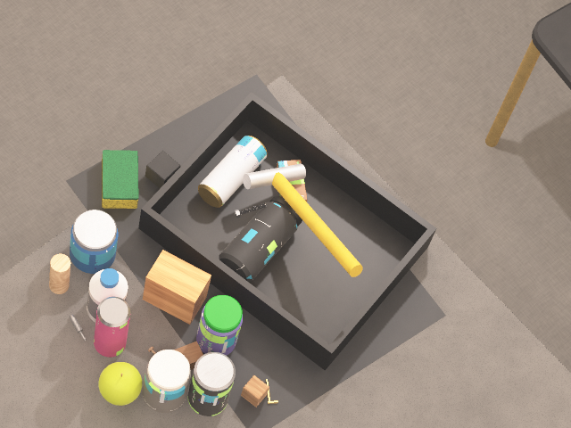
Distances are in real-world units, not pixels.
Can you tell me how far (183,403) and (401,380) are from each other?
368 mm

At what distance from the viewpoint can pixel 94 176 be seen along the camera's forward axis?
3.270m

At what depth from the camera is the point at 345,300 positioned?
322.4 centimetres

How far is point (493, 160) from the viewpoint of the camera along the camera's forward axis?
423.9 centimetres

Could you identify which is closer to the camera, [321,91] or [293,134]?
[293,134]

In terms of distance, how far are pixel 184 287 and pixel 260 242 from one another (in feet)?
0.527

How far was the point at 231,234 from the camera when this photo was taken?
10.670ft

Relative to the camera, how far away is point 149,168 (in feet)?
10.650

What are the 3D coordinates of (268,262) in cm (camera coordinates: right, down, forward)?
(-2.9, 8.2, 320.0)

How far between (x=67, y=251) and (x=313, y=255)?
0.417m

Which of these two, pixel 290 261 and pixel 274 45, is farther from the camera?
pixel 274 45

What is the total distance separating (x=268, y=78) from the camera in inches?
167.60

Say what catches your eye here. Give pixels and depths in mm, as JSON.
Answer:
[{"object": "cylinder", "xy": [60, 274], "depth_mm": 3093}, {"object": "hammer", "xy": [303, 209], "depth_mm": 3166}]

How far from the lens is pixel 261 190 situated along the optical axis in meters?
3.297

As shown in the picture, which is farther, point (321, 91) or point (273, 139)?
point (321, 91)

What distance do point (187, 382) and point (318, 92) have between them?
1364mm

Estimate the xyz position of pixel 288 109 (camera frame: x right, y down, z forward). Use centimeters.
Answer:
(0.6, -18.6, 338.1)

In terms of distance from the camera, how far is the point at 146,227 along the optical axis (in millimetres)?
3213
